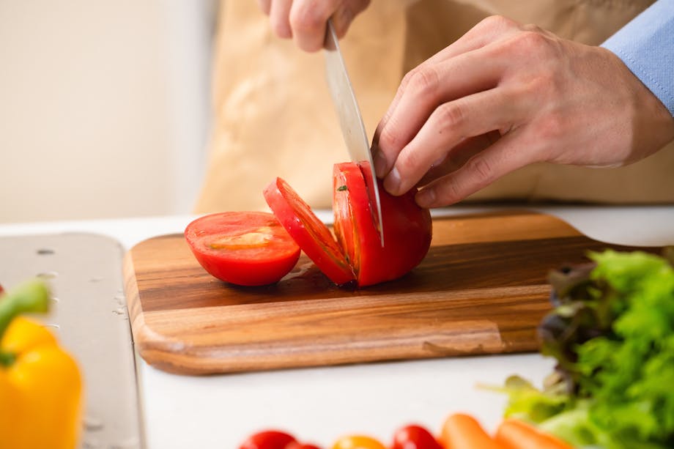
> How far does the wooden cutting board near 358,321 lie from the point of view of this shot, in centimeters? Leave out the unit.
70.4
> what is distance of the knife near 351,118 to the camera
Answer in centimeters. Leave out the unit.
77.3
